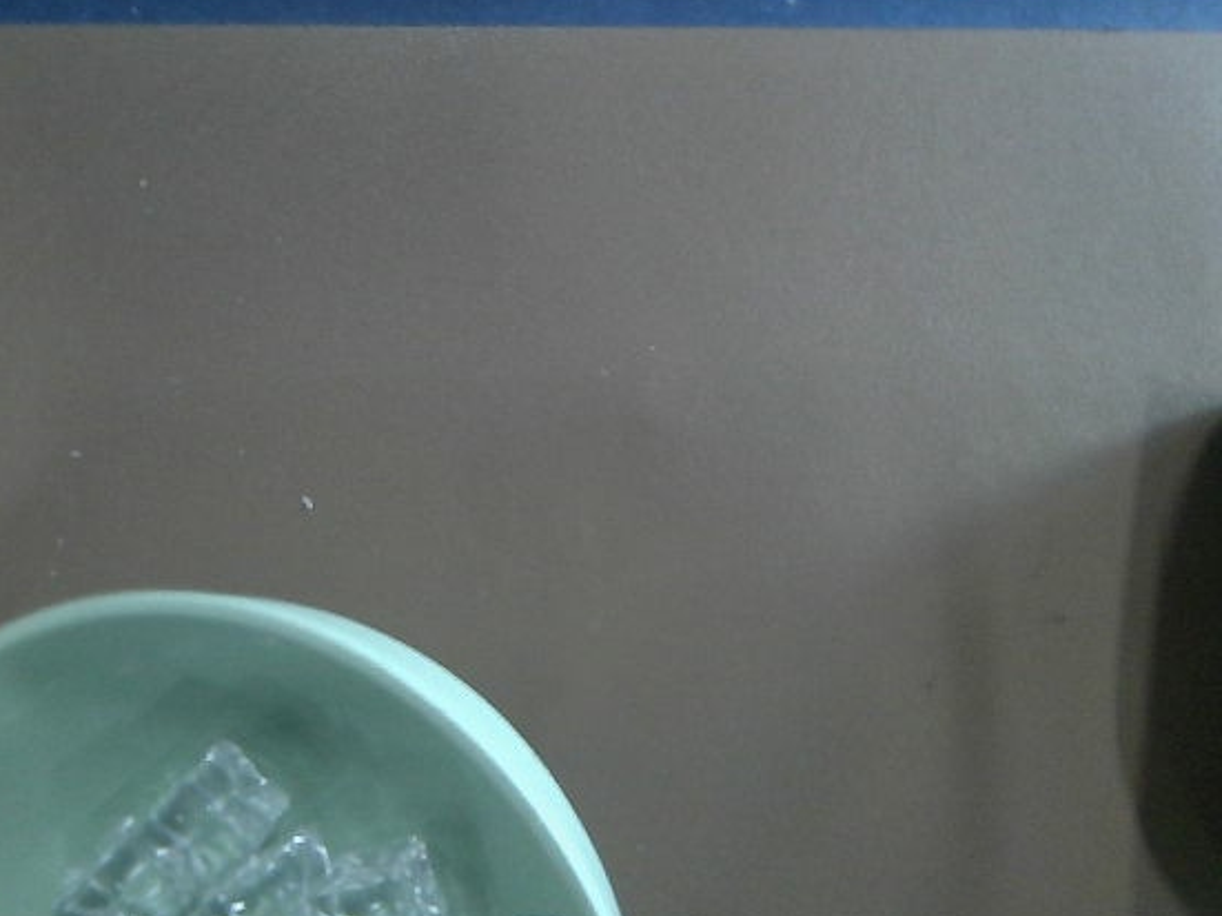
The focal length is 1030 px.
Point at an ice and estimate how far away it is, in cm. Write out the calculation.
Pixel: (125, 910)
Opposite edges: (128, 820), (211, 891)
Size in the image = sqrt((211 - 128)**2 + (891 - 820)**2) = 109 px
Physical size ~ 2.1 cm
Depth = focal length * physical size / size in the image = 1030 * 2.1 / 109 = 19.8 cm
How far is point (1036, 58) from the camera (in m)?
0.23
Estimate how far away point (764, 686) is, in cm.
22.3
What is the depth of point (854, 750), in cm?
22.5
